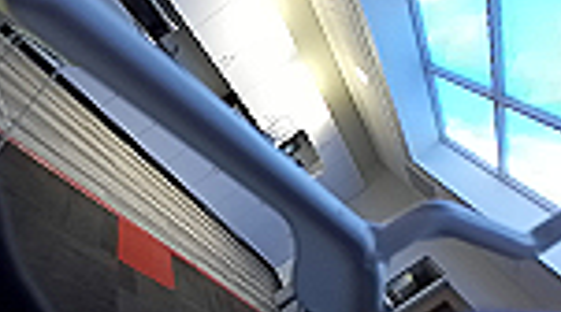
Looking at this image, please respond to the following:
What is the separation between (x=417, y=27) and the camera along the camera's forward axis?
4.45 metres

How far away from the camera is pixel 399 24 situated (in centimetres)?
440.3

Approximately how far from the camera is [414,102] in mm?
4779

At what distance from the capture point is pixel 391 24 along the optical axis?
4372 millimetres

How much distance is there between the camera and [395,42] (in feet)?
14.63
